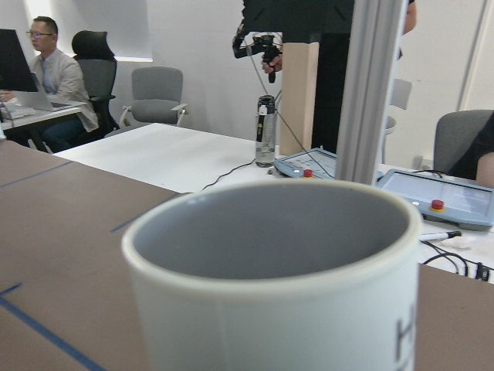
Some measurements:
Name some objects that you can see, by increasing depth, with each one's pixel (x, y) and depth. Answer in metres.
1. white mug: [286, 274]; 0.132 m
2. teach pendant tablet: [469, 206]; 0.906 m
3. clear water bottle: [265, 121]; 1.163 m
4. wooden block: [300, 60]; 1.190 m
5. gray office chair: [455, 131]; 1.373 m
6. gray office chair: [157, 90]; 2.790 m

